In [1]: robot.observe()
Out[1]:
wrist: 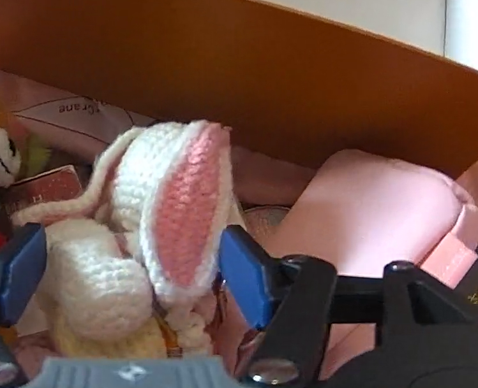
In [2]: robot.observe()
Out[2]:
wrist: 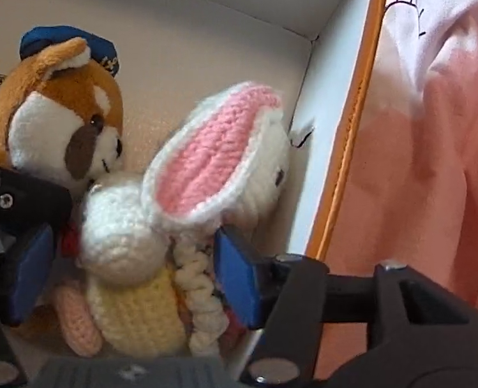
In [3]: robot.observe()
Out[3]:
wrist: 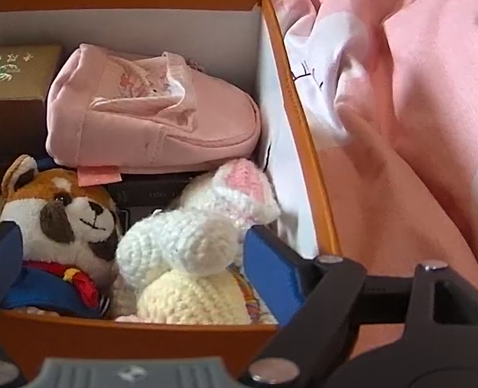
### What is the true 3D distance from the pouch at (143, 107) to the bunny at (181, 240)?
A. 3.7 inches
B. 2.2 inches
A

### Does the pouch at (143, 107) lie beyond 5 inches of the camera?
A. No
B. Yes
B

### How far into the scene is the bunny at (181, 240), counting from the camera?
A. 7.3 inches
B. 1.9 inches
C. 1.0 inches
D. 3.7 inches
A

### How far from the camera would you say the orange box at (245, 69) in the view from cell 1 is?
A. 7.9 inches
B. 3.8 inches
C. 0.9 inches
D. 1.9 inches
A

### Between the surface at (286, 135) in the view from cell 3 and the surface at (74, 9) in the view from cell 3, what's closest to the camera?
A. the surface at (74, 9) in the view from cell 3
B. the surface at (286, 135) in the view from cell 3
B

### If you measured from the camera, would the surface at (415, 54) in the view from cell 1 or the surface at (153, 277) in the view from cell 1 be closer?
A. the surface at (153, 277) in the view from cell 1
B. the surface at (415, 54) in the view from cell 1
A

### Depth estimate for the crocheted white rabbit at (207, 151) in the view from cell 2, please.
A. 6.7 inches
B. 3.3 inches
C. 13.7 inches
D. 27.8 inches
A

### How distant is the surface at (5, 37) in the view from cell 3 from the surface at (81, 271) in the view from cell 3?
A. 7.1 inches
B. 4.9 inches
A

